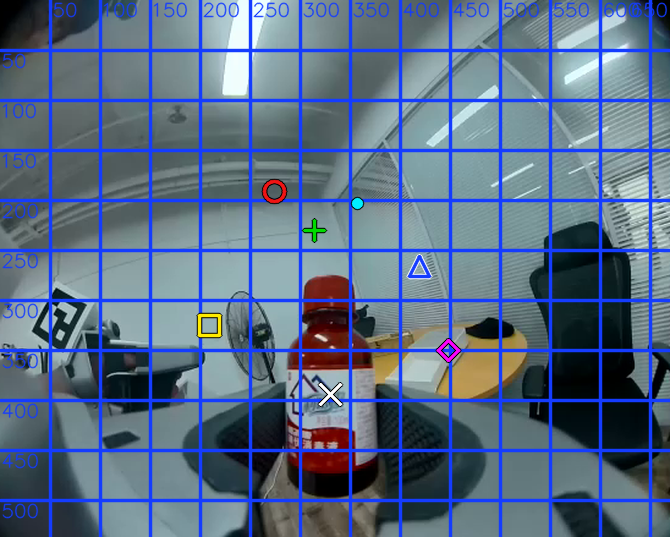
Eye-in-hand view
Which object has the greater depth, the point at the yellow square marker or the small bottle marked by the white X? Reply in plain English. The point at the yellow square marker is the farther one.
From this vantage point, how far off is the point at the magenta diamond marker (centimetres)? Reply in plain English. Estimated at 60 cm.
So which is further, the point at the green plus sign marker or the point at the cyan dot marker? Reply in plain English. The point at the green plus sign marker lies farther out.
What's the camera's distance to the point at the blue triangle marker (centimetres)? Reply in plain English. Somewhere near 139 cm.
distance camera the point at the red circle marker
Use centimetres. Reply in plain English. Approximately 231 cm.
